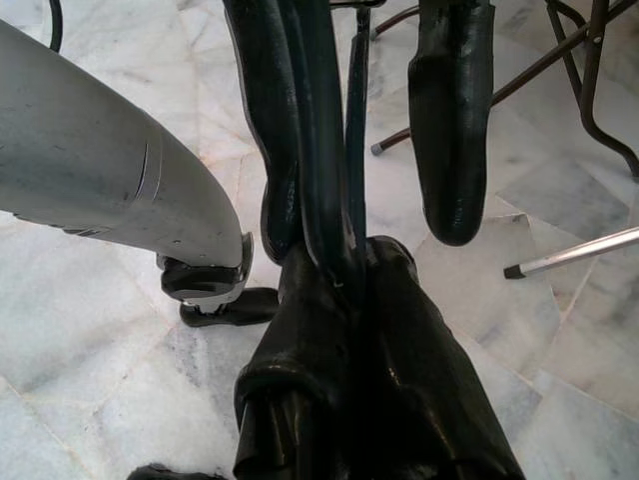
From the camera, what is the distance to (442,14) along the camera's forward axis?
11.2 cm

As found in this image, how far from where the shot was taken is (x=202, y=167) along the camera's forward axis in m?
0.318

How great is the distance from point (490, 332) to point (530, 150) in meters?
0.469

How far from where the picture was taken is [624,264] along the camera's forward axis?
2.756 feet

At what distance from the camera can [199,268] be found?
1.297ft

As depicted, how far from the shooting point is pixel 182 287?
0.404 meters

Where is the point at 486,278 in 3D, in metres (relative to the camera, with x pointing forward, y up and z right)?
(0.816, -0.086, 0.339)

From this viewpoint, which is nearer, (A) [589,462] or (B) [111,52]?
(A) [589,462]

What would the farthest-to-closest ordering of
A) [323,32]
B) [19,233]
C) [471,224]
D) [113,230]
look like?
[19,233], [113,230], [471,224], [323,32]

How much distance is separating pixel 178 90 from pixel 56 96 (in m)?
0.901

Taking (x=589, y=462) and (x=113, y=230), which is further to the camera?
(x=589, y=462)

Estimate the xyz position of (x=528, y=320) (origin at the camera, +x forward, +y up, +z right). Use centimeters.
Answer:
(78.1, -16.4, 40.7)

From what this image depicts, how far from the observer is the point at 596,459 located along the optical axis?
2.244 ft

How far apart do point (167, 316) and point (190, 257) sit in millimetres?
457

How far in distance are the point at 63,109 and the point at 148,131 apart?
58 millimetres

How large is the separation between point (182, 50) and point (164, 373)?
2.733ft

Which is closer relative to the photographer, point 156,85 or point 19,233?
point 19,233

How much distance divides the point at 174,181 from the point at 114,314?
0.599 m

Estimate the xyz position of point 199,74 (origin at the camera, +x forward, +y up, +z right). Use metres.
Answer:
(1.041, 0.421, -0.315)

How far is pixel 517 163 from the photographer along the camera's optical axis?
94.3 centimetres

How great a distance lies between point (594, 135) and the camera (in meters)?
0.822

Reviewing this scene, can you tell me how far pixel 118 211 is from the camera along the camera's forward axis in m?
0.249

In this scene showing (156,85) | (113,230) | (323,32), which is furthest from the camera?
(156,85)
